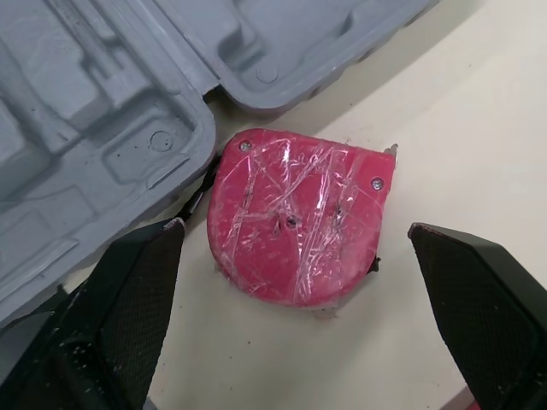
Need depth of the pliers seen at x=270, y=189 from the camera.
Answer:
I don't see the pliers anywhere in the frame.
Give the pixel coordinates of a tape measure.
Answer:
x=299, y=218
